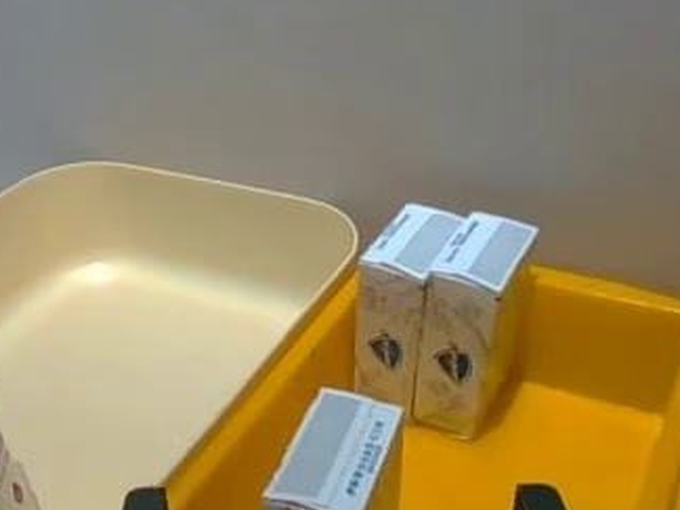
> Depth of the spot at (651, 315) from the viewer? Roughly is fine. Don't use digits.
forty-two centimetres
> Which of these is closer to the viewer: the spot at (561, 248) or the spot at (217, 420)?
the spot at (217, 420)
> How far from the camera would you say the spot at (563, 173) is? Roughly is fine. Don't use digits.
forty-three centimetres
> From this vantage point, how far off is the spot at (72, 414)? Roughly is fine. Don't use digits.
forty-seven centimetres
